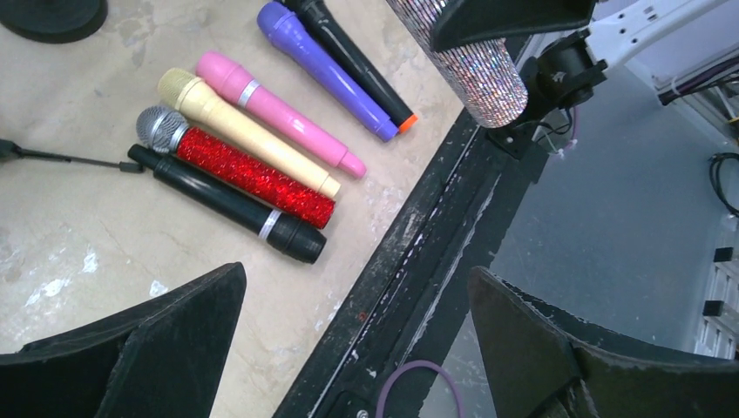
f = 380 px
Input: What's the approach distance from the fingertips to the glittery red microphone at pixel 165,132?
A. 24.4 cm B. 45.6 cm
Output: A.
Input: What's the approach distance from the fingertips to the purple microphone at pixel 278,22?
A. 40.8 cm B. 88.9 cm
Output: A.
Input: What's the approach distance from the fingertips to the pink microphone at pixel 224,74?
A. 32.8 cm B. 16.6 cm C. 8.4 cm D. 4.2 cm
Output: A.
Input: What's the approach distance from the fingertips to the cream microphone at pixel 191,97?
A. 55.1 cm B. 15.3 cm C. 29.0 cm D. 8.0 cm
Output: C.
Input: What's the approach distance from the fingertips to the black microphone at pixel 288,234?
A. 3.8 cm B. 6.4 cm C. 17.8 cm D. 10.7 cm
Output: C.
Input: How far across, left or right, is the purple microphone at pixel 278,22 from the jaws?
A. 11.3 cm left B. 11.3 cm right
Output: A.
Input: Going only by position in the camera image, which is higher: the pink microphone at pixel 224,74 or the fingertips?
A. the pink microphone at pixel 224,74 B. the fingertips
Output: A.
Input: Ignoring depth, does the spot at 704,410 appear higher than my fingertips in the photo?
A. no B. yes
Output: A.
